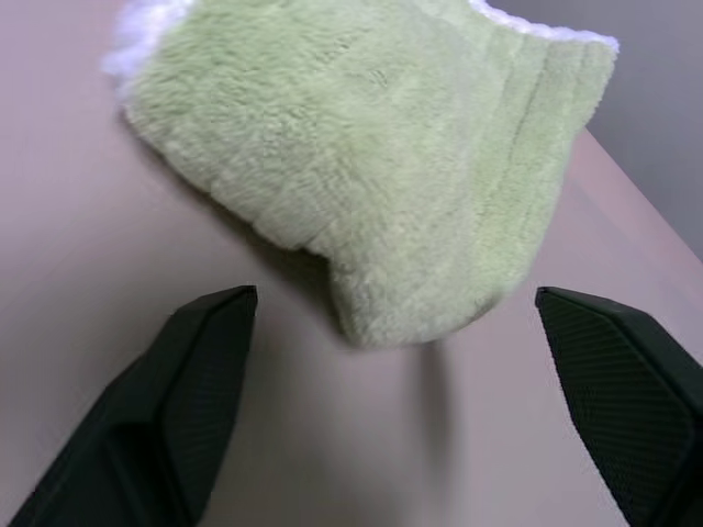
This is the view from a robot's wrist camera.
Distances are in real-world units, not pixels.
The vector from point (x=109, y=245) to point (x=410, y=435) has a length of 9 centimeters.
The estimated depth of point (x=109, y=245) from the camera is 10 centimeters.
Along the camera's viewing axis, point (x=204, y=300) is 8 centimeters out.
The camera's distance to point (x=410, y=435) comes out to 13 centimeters.
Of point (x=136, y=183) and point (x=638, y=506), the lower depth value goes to point (x=638, y=506).
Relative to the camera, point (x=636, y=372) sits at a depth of 7 centimeters.
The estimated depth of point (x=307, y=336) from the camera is 11 centimeters.
